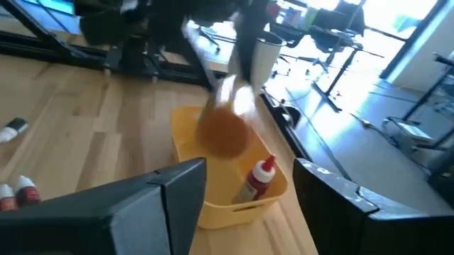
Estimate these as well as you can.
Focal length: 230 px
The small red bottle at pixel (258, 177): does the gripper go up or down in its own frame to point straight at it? To aim directly at the small red bottle at pixel (258, 177), the end effector must shift, in its own frame, down.
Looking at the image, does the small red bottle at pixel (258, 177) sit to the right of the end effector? Yes.
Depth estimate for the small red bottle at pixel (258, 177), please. The small red bottle at pixel (258, 177) sits about 30.9 cm away.
